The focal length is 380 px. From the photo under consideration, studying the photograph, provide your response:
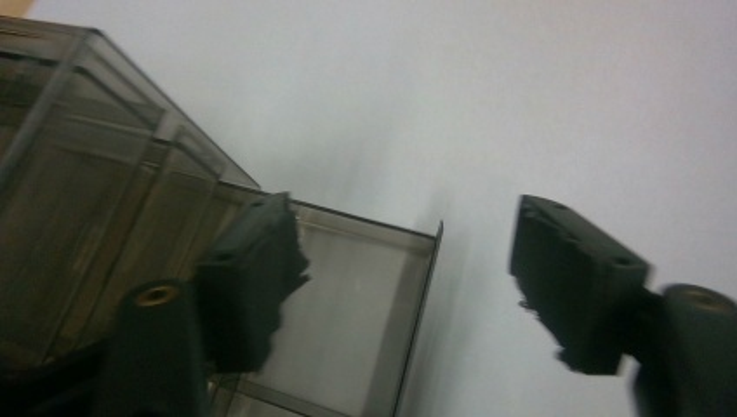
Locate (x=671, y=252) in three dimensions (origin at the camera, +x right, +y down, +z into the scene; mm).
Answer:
(122, 18, 149)

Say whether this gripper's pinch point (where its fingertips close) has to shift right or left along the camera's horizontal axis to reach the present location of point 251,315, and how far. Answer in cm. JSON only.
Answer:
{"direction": "left", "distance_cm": 3.2}

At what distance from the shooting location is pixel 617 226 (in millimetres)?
155

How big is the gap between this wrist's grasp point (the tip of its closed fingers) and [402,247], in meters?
0.05

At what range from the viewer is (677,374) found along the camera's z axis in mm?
53

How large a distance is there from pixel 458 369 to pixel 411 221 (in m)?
0.06

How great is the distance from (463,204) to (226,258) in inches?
4.74

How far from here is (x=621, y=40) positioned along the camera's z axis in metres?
0.18

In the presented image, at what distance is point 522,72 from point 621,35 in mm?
52

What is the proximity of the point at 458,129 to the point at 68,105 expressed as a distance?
5.76 inches

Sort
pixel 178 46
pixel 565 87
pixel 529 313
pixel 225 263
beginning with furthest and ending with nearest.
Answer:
1. pixel 178 46
2. pixel 565 87
3. pixel 529 313
4. pixel 225 263

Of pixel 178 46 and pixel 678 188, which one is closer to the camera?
pixel 678 188

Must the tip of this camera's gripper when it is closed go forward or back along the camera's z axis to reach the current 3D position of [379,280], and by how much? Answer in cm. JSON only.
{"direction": "forward", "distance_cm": 4.9}

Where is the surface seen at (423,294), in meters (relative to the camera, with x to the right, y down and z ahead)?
(0.024, 0.036, 0.157)

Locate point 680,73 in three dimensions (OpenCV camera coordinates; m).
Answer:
(0.145, -0.062, 0.173)

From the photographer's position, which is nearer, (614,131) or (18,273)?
(18,273)

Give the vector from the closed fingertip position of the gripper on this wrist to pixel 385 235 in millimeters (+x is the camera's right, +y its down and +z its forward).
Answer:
(-3, 5, 55)

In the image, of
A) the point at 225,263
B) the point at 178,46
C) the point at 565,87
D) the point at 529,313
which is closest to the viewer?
the point at 225,263

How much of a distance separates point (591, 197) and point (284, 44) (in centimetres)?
17.5

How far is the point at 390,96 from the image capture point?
190mm

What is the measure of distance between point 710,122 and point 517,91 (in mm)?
82

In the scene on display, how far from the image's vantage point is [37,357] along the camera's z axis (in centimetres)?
8.9

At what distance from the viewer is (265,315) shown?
0.07m

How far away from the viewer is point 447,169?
174 mm

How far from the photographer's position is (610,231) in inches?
6.10

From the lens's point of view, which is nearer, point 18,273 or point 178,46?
point 18,273

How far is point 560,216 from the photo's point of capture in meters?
0.09
